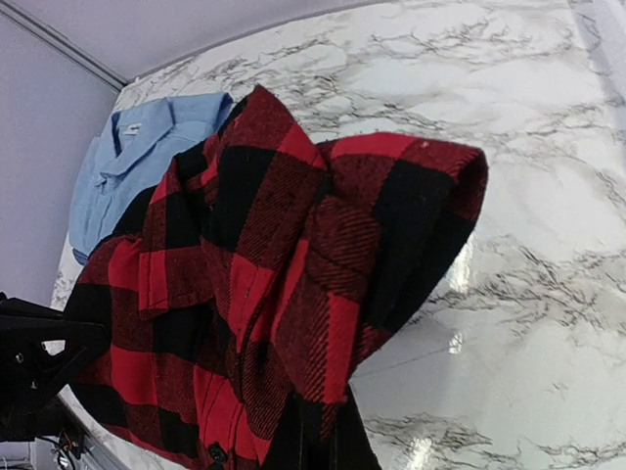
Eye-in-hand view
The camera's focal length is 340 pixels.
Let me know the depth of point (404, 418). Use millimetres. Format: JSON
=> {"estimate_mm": 236}
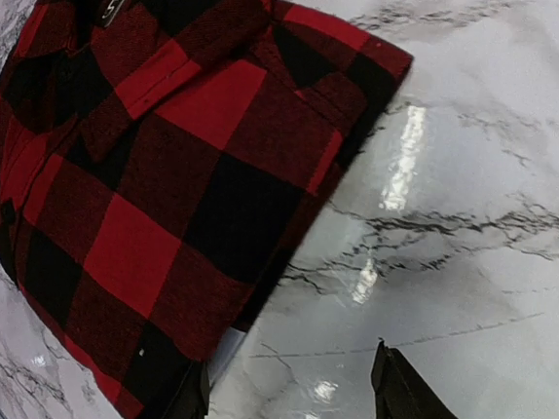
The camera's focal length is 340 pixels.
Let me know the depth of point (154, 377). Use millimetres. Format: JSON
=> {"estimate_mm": 122}
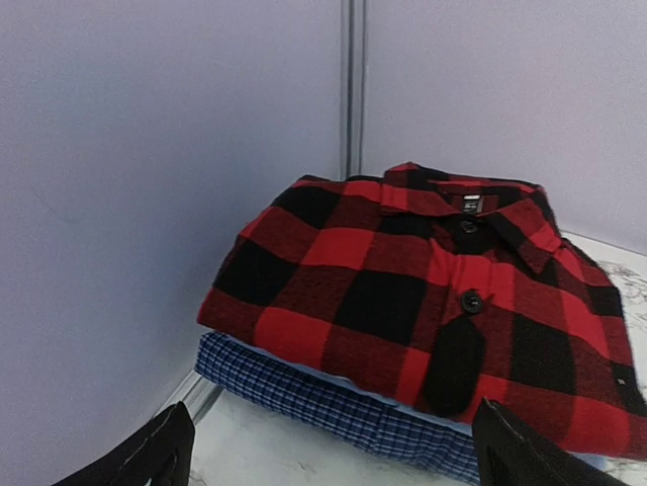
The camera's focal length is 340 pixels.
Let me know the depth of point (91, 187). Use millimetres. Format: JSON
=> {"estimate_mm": 166}
